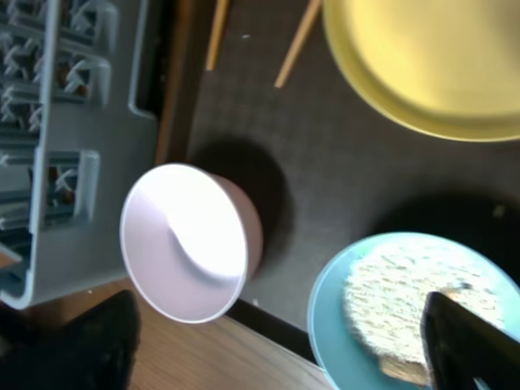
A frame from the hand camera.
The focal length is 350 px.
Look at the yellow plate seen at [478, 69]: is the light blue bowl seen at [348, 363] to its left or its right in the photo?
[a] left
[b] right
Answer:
[a] left
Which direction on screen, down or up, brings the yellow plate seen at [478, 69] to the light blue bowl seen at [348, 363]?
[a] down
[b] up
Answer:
[a] down
